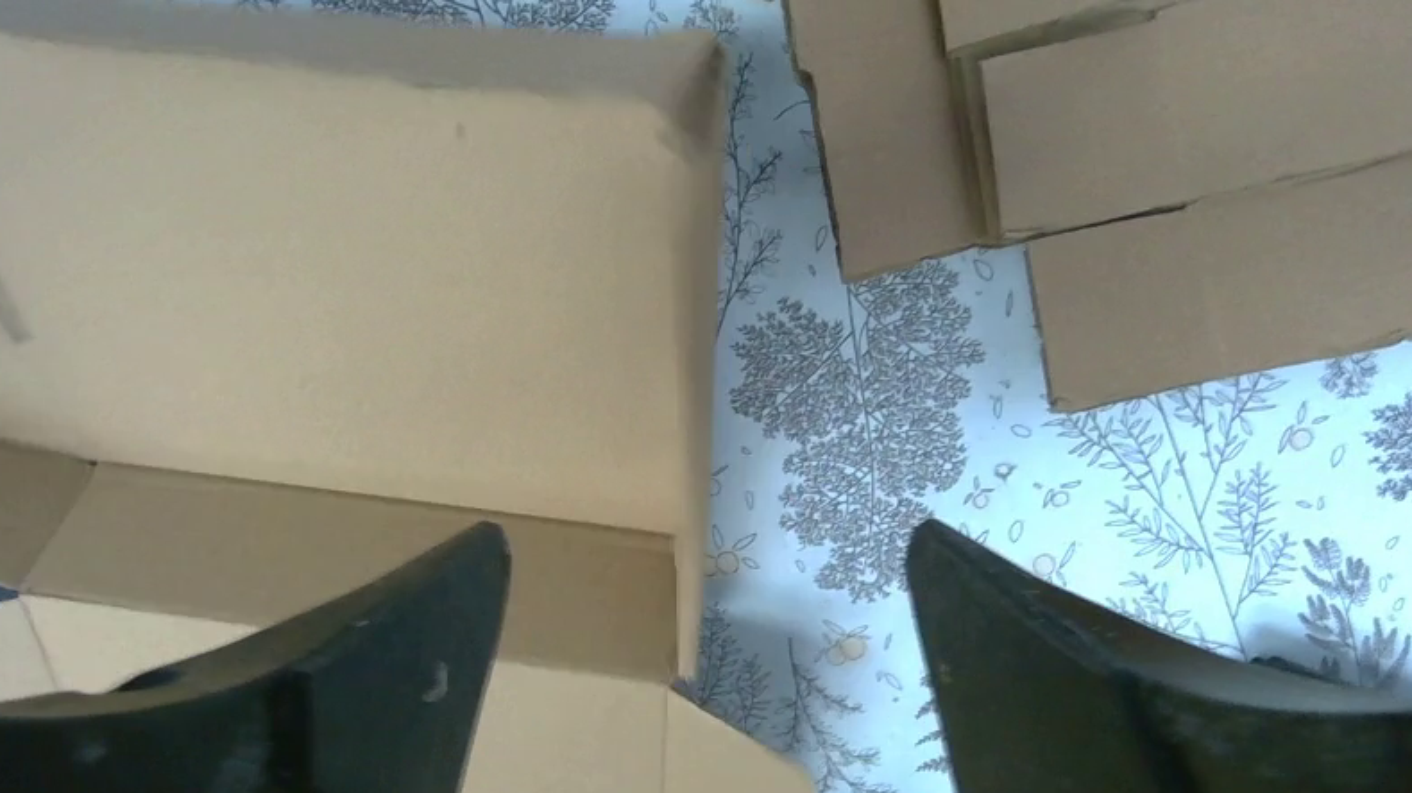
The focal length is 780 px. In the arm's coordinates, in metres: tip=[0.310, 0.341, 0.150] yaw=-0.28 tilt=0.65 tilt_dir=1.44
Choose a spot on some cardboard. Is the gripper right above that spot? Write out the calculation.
Cardboard: at (1232, 97)
Spot straight below the gripper: (754, 398)
Gap right in the picture ≈ 0.148 m
Gap up in the picture ≈ 0.099 m
Picture right, in the arm's axes = (cos(yaw), sin(yaw)) = (cos(-0.28), sin(-0.28)) = (0.961, -0.276)
Picture up, in the arm's axes = (-sin(yaw), cos(yaw)) = (0.276, 0.961)
Move = gap right · picture right + gap up · picture up = 0.148 · (0.961, -0.276) + 0.099 · (0.276, 0.961) = (0.170, 0.054) m
New position = tip + move = (0.310, 0.341) + (0.170, 0.054) = (0.480, 0.395) m
Distance to move = √(0.170² + 0.054²) = 0.178 m
Lined up (within 0.02 m)? 0.178 ≥ 0.02, so no
